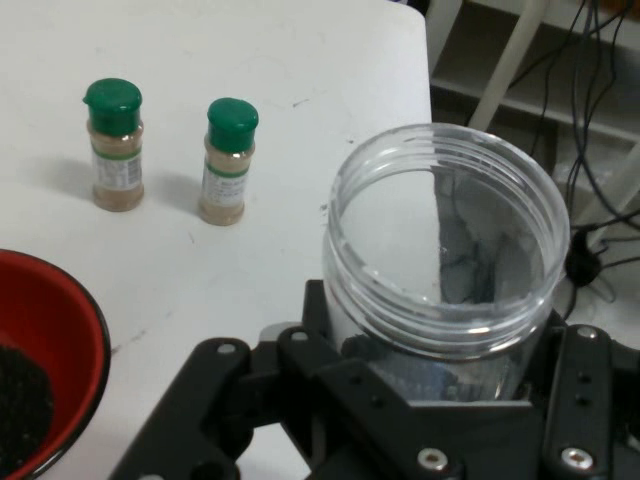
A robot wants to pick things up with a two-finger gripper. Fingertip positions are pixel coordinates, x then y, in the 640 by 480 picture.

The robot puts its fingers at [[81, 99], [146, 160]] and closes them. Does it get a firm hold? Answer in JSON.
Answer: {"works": true}

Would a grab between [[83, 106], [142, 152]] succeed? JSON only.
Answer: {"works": true}

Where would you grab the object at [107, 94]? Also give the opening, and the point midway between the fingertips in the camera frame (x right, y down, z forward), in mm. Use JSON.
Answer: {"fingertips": [[69, 127], [158, 129]], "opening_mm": 59, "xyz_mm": [-145, -78, 430]}

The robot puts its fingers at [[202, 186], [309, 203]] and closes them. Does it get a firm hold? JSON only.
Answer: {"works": false, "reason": "misses"}

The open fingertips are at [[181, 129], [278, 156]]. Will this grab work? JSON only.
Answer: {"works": true}

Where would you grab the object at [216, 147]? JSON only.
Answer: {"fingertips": [[188, 138], [268, 152]]}

